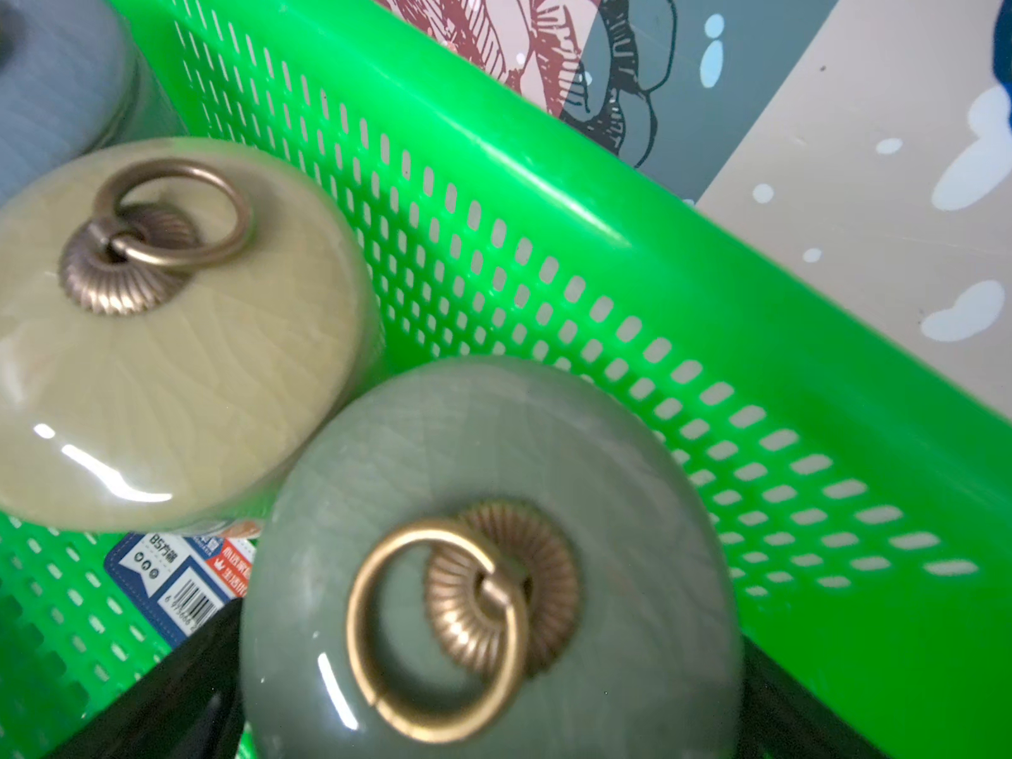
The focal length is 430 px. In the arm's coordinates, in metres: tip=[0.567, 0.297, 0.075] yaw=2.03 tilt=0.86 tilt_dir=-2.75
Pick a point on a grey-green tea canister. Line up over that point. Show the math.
Grey-green tea canister: at (477, 472)
Going straight down, the gripper lands at: (463, 618)
Gap right in the picture ≈ -0.001 m
Gap up in the picture ≈ 0.022 m
Picture right, in the arm's axes = (cos(yaw), sin(yaw)) = (cos(2.03), sin(2.03)) = (-0.443, 0.896)
Picture up, in the arm's axes = (-sin(yaw), cos(yaw)) = (-0.896, -0.443)
Move = gap right × picture right + gap up × picture up = -0.001 × (-0.443, 0.896) + 0.022 × (-0.896, -0.443) = (-0.019, -0.011) m
Target = tip + move = (0.567, 0.297) + (-0.019, -0.011) = (0.548, 0.286) m
Length of the move = √((-0.019)² + (-0.011)²) = 0.022 m
Already lined up (within 0.02 m)? 0.022 ≥ 0.02, so no
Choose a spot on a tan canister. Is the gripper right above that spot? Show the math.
Tan canister: at (136, 367)
Going straight down, the gripper lands at: (463, 618)
Gap right in the picture ≈ -0.058 m
Gap up in the picture ≈ 0.038 m
Picture right, in the arm's axes = (cos(yaw), sin(yaw)) = (cos(2.03), sin(2.03)) = (-0.443, 0.896)
Picture up, in the arm's axes = (-sin(yaw), cos(yaw)) = (-0.896, -0.443)
Move = gap right × picture right + gap up × picture up = -0.058 × (-0.443, 0.896) + 0.038 × (-0.896, -0.443) = (-0.008, -0.069) m
Target = tip + move = (0.567, 0.297) + (-0.008, -0.069) = (0.559, 0.228) m
Length of the move = √((-0.008)² + (-0.069)²) = 0.069 m
Lined up (within 0.02 m)? 0.069 ≥ 0.02, so no
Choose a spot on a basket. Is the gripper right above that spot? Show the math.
Basket: at (771, 314)
Going straight down, the gripper lands at: (463, 618)
Gap right in the picture ≈ 0.054 m
Gap up in the picture ≈ 0.051 m
Picture right, in the arm's axes = (cos(yaw), sin(yaw)) = (cos(2.03), sin(2.03)) = (-0.443, 0.896)
Picture up, in the arm's axes = (-sin(yaw), cos(yaw)) = (-0.896, -0.443)
Move = gap right × picture right + gap up × picture up = 0.054 × (-0.443, 0.896) + 0.051 × (-0.896, -0.443) = (-0.070, 0.026) m
Target = tip + move = (0.567, 0.297) + (-0.070, 0.026) = (0.497, 0.323) m
Length of the move = √((-0.070)² + 0.026²) = 0.075 m
Lined up (within 0.02 m)? 0.075 ≥ 0.02, so no
